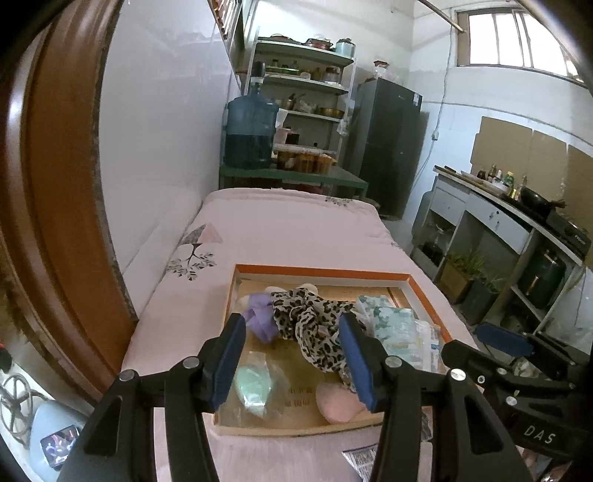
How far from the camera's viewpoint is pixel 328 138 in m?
2.201

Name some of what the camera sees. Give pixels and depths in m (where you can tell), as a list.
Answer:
- counter (519,219)
- purple soft toy (259,319): 0.232 m
- tissue pack (395,328): 0.225 m
- orange-rimmed shallow box (322,271): 0.341 m
- blue water jug (252,134)
- leopard-print cloth (315,319): 0.207 m

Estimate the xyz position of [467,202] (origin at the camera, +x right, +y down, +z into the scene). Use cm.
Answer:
(105.9, -34.4, 106.4)

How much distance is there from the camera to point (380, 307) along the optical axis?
0.248 metres

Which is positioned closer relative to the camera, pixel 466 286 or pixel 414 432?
pixel 414 432

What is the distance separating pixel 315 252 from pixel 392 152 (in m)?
2.112

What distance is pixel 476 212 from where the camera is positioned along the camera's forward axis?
3.252ft

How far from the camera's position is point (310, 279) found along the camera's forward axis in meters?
0.343

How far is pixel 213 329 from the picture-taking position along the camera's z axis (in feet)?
0.843

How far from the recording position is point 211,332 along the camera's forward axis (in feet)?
0.827

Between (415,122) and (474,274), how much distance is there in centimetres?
167.3

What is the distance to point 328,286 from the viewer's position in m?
0.353

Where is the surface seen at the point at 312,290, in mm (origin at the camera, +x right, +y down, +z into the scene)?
(23, 39, 281)

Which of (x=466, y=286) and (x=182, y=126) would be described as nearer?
(x=182, y=126)

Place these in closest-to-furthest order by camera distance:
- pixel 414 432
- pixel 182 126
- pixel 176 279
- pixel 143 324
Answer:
pixel 414 432 < pixel 143 324 < pixel 176 279 < pixel 182 126

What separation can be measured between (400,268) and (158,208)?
482 millimetres

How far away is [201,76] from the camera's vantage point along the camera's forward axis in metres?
0.404

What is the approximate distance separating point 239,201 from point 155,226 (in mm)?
335
